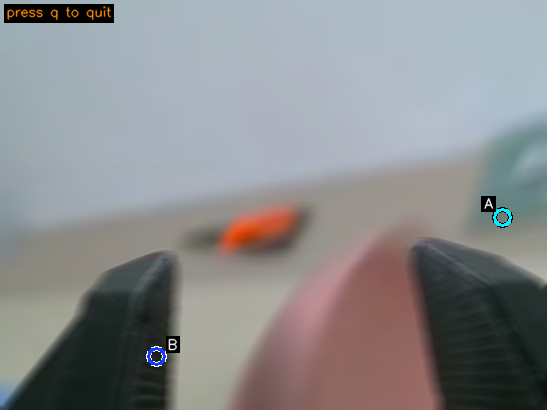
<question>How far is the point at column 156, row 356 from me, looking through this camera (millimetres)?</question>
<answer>I'd say 77 millimeters.</answer>
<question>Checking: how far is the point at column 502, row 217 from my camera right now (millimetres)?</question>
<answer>Maybe 509 millimeters.</answer>
